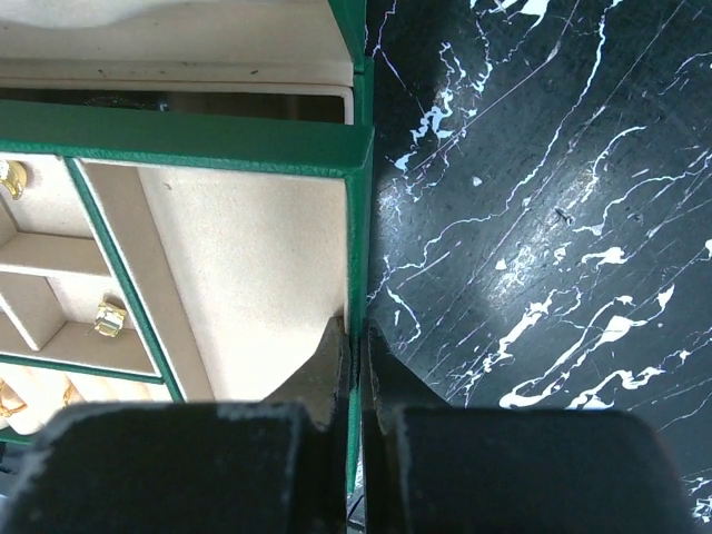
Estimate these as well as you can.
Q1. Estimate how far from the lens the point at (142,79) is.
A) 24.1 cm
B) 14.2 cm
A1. B

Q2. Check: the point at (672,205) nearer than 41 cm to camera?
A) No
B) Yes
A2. B

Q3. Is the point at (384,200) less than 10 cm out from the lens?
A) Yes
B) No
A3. B

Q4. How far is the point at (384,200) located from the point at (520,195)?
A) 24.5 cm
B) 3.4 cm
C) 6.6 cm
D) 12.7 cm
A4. C

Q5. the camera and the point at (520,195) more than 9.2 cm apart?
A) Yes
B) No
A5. A

